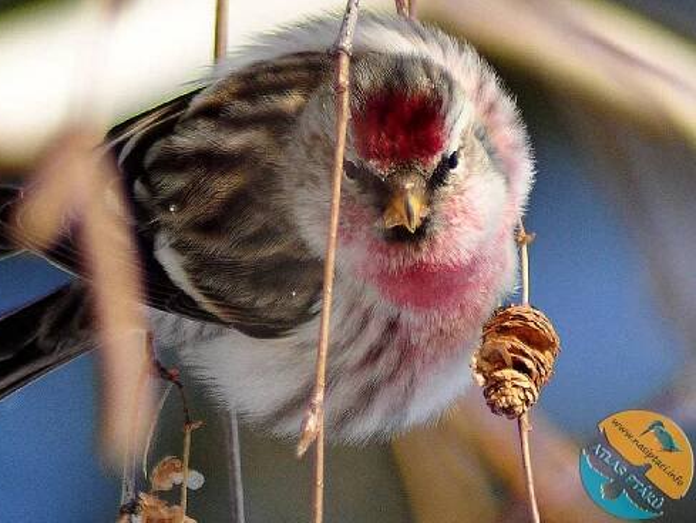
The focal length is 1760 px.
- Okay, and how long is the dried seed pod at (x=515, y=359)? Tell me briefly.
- The longest side of the dried seed pod at (x=515, y=359) is approximately 18 millimetres.
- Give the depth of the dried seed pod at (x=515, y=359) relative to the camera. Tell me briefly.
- The dried seed pod at (x=515, y=359) sits 271 millimetres from the camera.
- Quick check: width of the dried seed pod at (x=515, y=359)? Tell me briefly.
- The width across the dried seed pod at (x=515, y=359) works out to 12 millimetres.
